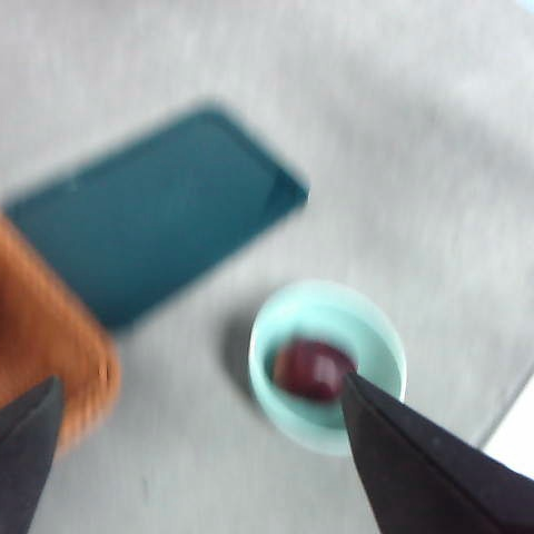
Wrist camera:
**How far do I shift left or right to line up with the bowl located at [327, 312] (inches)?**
4.1 inches right

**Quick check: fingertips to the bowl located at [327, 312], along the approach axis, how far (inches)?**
approx. 11.2 inches

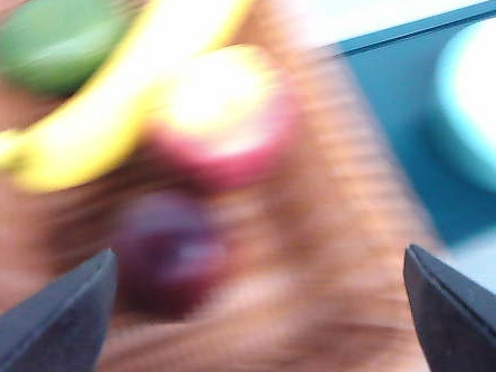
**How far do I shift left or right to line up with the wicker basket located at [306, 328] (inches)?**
0.9 inches right

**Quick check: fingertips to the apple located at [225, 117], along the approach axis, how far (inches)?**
approx. 5.0 inches

